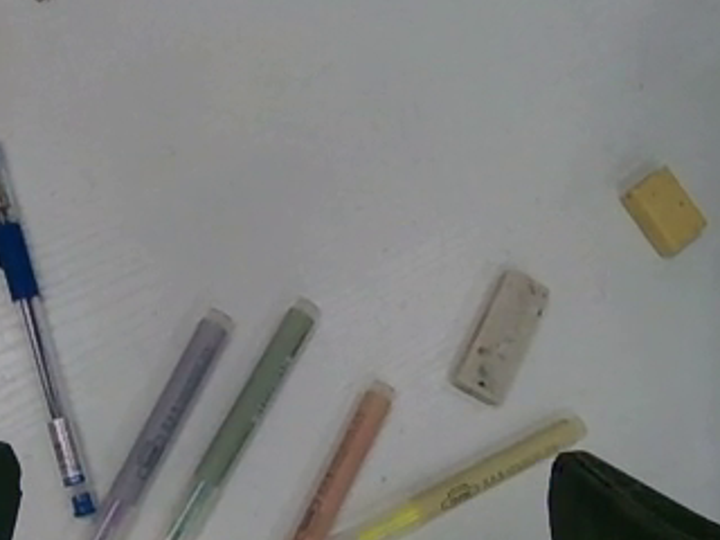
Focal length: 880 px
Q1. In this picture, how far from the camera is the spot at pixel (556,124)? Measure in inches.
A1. 15.7 inches.

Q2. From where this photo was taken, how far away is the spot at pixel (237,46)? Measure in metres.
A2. 0.371 metres.

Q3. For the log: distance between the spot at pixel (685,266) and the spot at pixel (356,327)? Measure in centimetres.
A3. 15.4 centimetres.

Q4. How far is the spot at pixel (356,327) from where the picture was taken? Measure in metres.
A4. 0.357 metres.

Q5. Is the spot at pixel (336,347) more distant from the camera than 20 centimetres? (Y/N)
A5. Y.

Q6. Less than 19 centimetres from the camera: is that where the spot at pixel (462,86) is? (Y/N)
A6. N.

